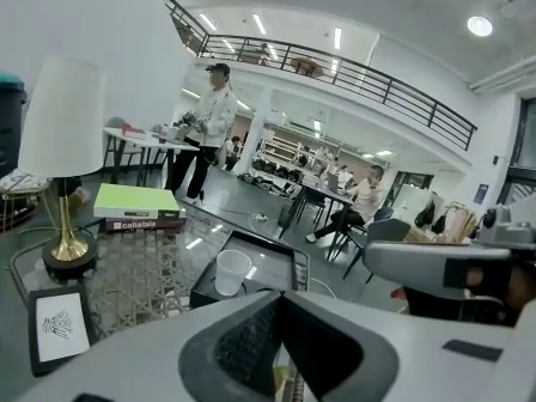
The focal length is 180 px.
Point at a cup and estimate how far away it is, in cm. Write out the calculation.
Pixel: (233, 263)
Edges: (217, 291), (240, 251)
Apparent size = √((240 - 217)² + (291 - 251)²) = 46 px
Actual size ≈ 9.3 cm
Distance from the camera = focal length × actual size / apparent size = 180 × 9.3 / 46 = 36.4 cm
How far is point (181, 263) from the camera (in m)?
0.416
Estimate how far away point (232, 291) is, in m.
0.342
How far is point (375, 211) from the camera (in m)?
2.252
